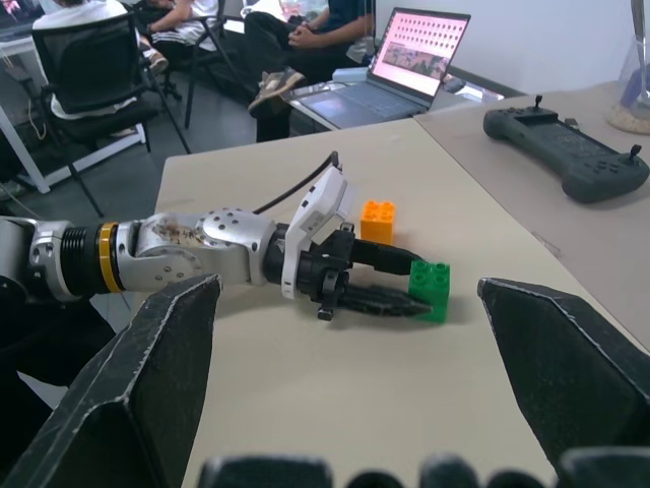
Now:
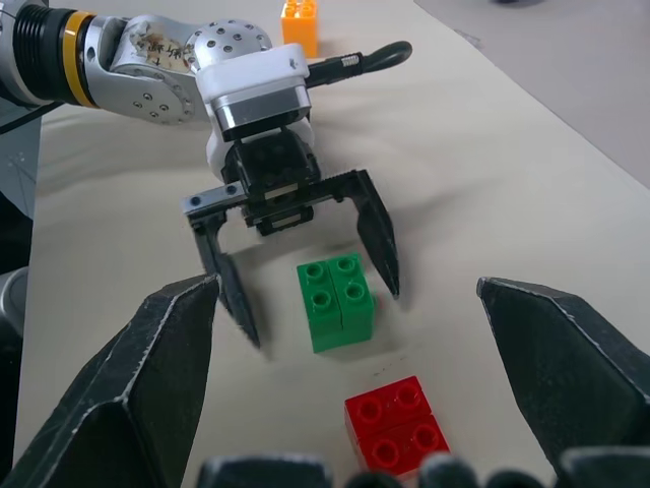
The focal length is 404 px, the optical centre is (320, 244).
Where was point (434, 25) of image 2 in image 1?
[508, 223]
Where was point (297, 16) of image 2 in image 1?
[376, 219]
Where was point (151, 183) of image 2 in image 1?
[219, 386]
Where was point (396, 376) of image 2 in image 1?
out of view
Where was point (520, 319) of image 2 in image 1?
on the gripper
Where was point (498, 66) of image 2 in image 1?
[578, 280]
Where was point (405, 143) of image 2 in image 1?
[478, 373]
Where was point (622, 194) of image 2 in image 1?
out of view
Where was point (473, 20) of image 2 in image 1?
[550, 220]
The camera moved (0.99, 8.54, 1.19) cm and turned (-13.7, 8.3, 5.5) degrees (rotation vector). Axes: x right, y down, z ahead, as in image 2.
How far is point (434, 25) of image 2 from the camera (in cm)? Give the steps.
Match in image 1: (508, 223)
Lens distortion: small
Without the rotation = (508, 223) rotated by (13.7, -8.3, -5.5) degrees = (440, 112)
Shift in y = 112 - 25 = 87 px
Pixels from centre = 112 - 244 = -132 px
Depth = (focal length * move down - pixels from centre * move ahead) / shift = (404 * 8.54 - (-132) * 1.19) / 87 = (3450.16 - (-157.08)) / 87 = 3607.24 / 87 = 41.5 cm
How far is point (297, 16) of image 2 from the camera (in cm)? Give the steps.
Match in image 1: (376, 219)
Lens distortion: small
Without the rotation = (376, 219) rotated by (13.7, -8.3, -5.5) degrees = (311, 117)
Shift in y = 117 - 16 = 101 px
Pixels from centre = 117 - 244 = -127 px
Depth = (focal length * move down - pixels from centre * move ahead) / shift = (404 * 8.54 - (-127) * 1.19) / 101 = (3450.16 - (-151.13)) / 101 = 3601.29 / 101 = 35.7 cm
